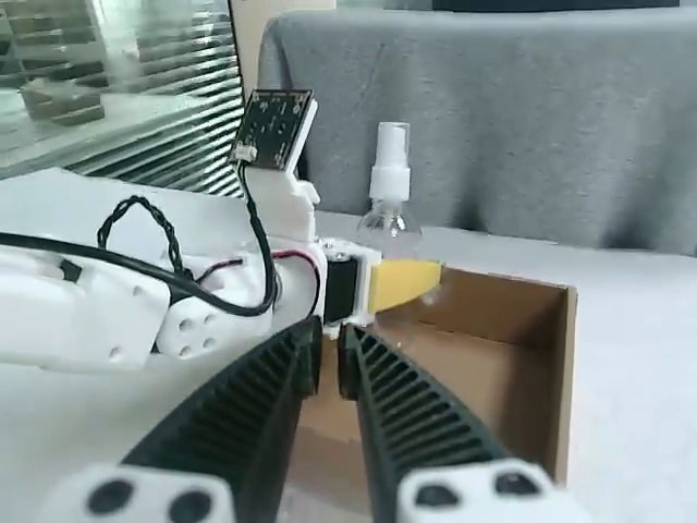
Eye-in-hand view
Question: In this image, which is closer: the spot at pixel x=515, y=216 or the spot at pixel x=132, y=311? Tell me briefly.
Answer: That would be the spot at pixel x=132, y=311.

Question: Is the spot at pixel x=369, y=321 less than 40 centimeters out from the lens? Write 1 for yes and 0 for no.
Answer: 1

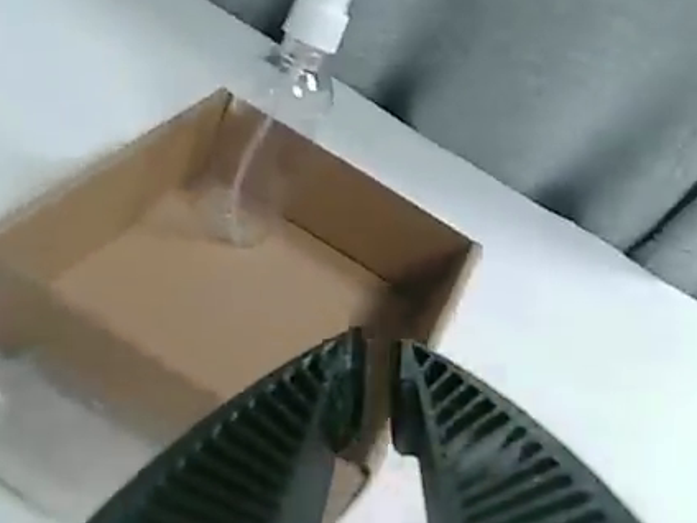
Question: In this image, which is closer: the spot at pixel x=406, y=53 or the spot at pixel x=133, y=206? Tell me briefly.
Answer: That would be the spot at pixel x=133, y=206.

Question: Is the spot at pixel x=530, y=354 less than 80 centimeters out from the lens? Write 1 for yes and 0 for no.
Answer: 1

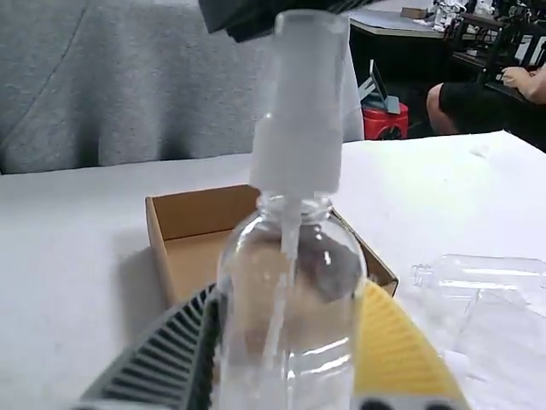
Question: In this image, which is closer: the spot at pixel x=131, y=389 or the spot at pixel x=115, y=146? Tell me briefly.
Answer: That would be the spot at pixel x=131, y=389.

Question: Is the spot at pixel x=133, y=389 less than 4 centimeters out from the lens? Write 1 for yes and 0 for no.
Answer: 0

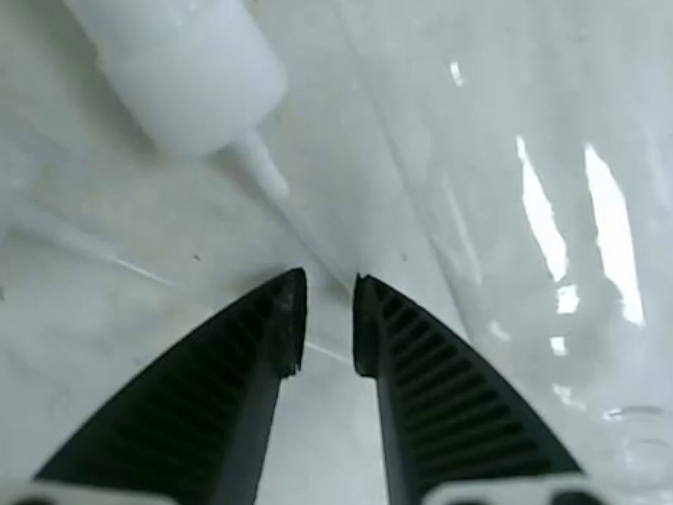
Question: Is the spot at pixel x=18, y=418 less than 40 centimeters out from the lens? Write 1 for yes and 0 for no.
Answer: 1

